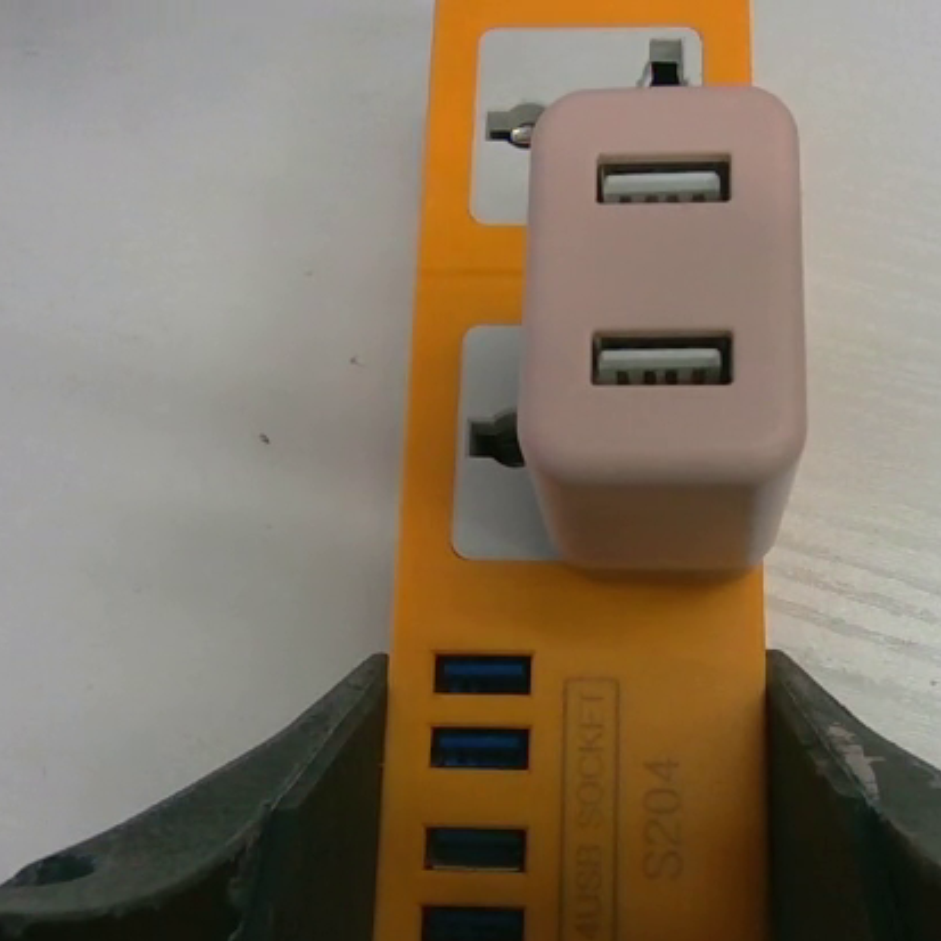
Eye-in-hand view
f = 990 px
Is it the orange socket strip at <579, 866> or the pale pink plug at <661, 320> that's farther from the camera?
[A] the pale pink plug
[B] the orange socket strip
[B] the orange socket strip
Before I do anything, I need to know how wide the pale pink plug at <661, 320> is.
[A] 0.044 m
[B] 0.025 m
[B] 0.025 m
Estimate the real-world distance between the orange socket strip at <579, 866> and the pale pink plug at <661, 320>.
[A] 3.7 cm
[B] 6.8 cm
[B] 6.8 cm
